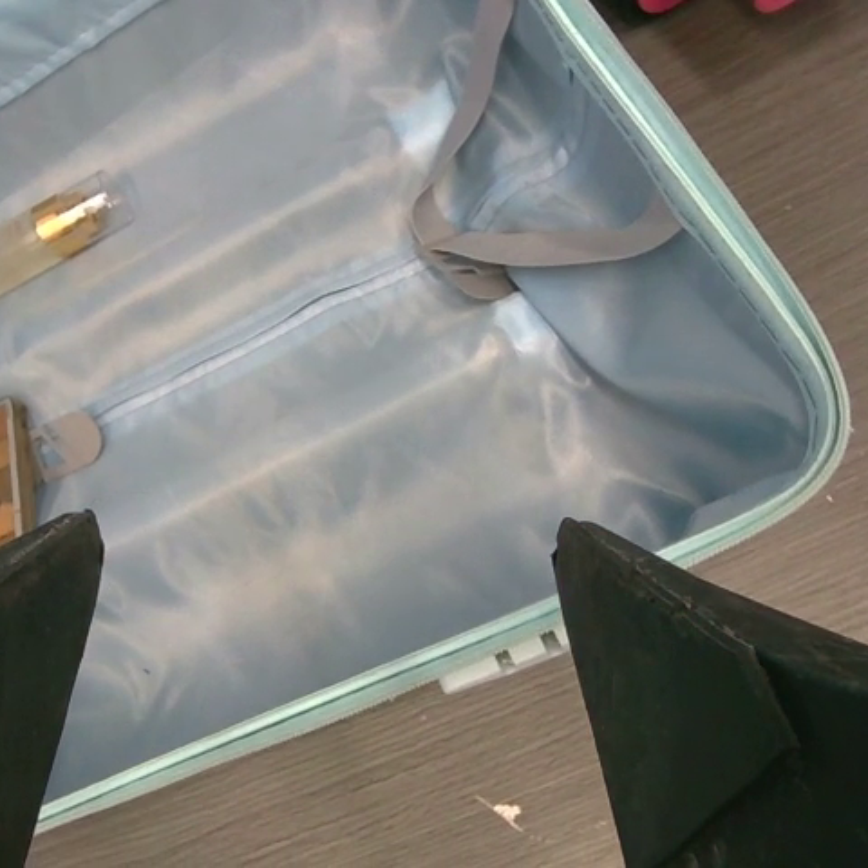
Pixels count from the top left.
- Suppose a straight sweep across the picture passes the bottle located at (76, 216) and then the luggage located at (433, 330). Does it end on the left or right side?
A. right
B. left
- A
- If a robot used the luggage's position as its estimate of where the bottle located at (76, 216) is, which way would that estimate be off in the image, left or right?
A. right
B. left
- A
